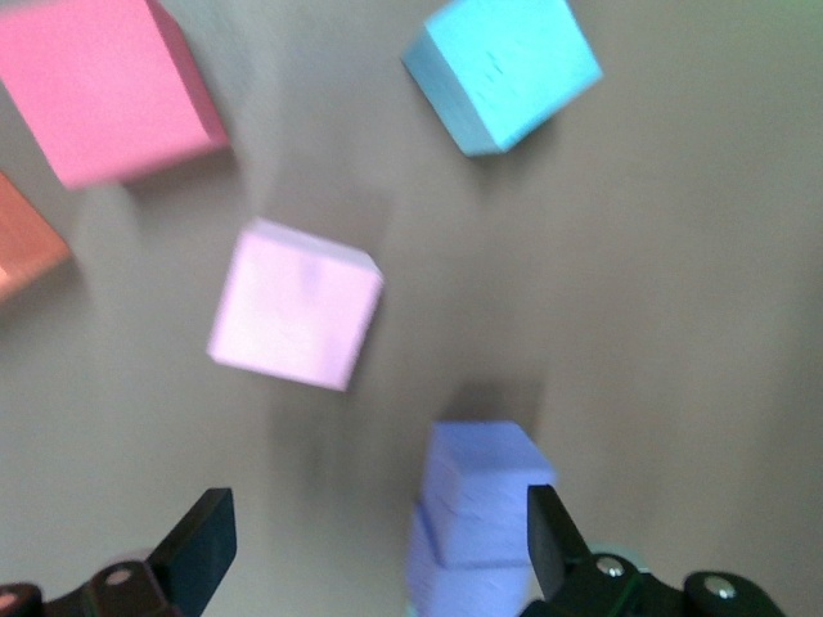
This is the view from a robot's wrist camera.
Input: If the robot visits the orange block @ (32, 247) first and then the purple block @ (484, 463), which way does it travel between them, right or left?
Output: right
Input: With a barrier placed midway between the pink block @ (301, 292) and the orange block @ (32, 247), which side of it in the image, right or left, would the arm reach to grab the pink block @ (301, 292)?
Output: right
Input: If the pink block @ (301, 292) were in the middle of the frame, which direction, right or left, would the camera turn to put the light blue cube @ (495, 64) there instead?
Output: right
